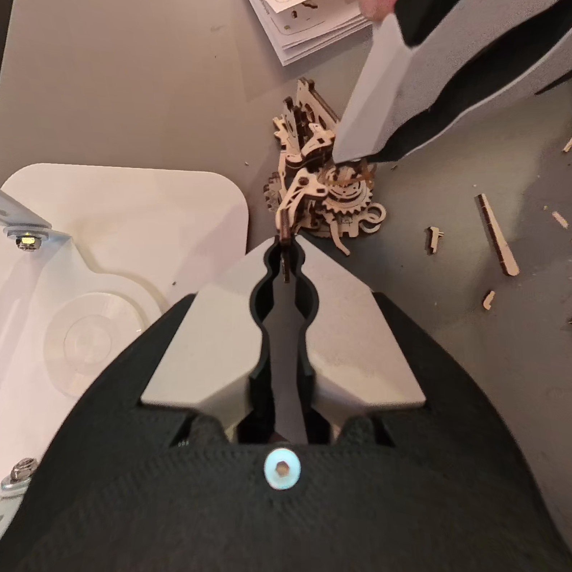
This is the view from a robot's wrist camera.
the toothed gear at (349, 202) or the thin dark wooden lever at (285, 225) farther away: The toothed gear
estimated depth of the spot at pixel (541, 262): 179 millimetres
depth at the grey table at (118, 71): 192 millimetres
